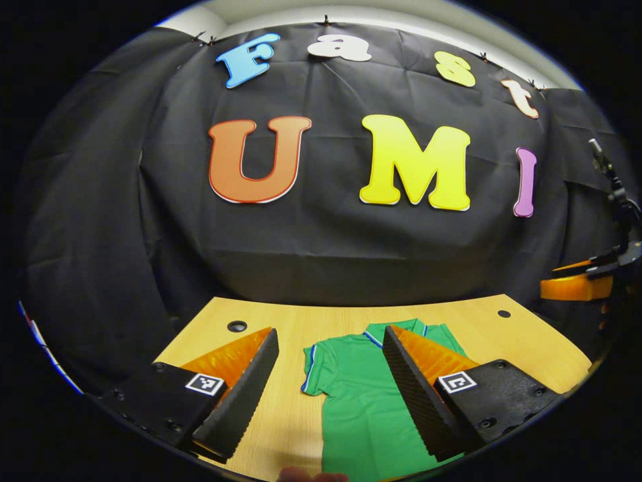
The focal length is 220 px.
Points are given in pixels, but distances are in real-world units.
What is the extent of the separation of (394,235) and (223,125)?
62.1cm

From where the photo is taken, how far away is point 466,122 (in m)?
0.465

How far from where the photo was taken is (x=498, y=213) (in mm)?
508

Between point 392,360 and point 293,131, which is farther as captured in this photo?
point 293,131

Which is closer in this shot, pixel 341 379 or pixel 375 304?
pixel 341 379

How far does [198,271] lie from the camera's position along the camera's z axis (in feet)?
1.957

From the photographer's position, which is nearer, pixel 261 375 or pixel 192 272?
pixel 261 375

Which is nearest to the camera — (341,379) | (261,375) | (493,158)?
(261,375)

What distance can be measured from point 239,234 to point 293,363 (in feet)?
1.294

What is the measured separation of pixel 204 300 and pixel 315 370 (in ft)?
1.570

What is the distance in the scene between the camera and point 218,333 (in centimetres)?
43.4

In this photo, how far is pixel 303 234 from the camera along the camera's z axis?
560 millimetres

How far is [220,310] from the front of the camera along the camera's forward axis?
1.754 ft

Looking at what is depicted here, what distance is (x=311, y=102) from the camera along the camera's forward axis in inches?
19.44

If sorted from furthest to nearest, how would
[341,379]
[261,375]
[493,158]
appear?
[493,158] > [341,379] > [261,375]

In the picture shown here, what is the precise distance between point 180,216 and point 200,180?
0.437 ft

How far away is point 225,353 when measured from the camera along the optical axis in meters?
0.099

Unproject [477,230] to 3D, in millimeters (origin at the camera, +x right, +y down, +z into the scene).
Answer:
(476, -38, 524)

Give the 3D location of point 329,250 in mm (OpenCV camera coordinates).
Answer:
(22, 27, 561)

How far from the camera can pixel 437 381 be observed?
2.45 inches

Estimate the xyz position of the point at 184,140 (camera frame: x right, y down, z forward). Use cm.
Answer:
(-41.4, -34.3, 48.0)

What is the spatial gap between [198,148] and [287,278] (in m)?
0.518

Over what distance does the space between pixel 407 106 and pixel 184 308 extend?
101.6 centimetres
